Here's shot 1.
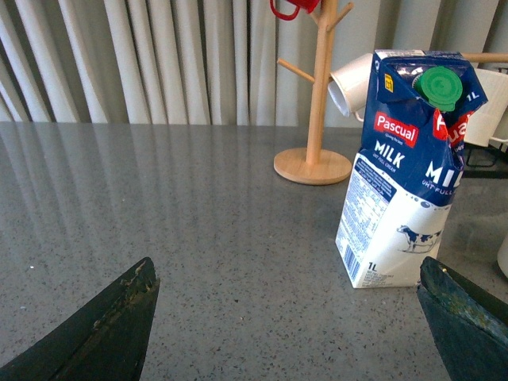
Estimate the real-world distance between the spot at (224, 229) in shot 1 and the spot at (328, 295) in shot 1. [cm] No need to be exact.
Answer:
15 centimeters.
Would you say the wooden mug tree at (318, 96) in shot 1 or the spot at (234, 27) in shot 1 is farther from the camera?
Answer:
The spot at (234, 27) in shot 1.
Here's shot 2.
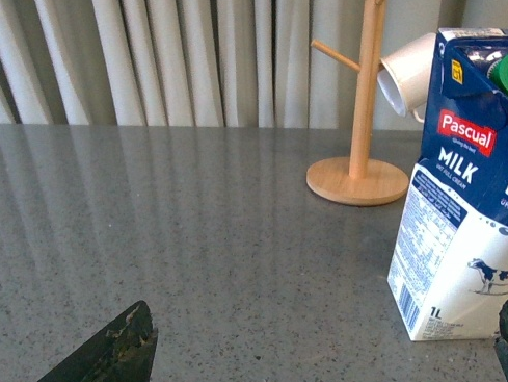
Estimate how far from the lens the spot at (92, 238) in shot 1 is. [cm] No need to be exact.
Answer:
36 centimeters.
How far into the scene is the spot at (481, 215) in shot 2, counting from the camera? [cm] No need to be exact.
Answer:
23 centimeters.
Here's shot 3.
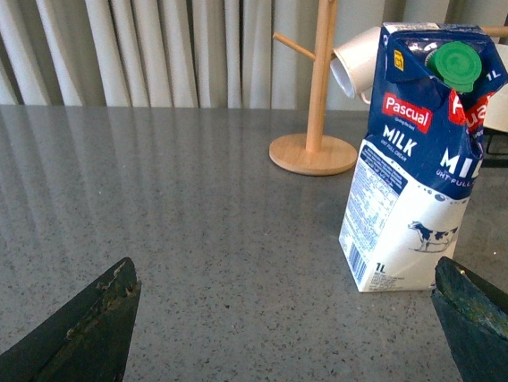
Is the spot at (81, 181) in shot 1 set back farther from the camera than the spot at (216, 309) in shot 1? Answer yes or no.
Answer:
Yes.
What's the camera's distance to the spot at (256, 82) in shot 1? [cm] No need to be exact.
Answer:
69 centimeters.
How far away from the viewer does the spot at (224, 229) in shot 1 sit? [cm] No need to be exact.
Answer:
38 centimeters.
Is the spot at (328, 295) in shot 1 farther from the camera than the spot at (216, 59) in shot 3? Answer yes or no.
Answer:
No.
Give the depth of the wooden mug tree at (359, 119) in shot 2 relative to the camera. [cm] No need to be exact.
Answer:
48 centimeters.
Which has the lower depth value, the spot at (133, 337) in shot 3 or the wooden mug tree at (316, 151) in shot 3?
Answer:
The spot at (133, 337) in shot 3.
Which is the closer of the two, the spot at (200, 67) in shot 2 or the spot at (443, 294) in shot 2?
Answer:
The spot at (443, 294) in shot 2.
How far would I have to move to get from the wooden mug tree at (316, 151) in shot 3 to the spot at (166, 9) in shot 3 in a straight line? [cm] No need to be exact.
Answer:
38 centimeters.
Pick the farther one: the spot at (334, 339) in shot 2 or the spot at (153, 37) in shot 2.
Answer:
The spot at (153, 37) in shot 2.
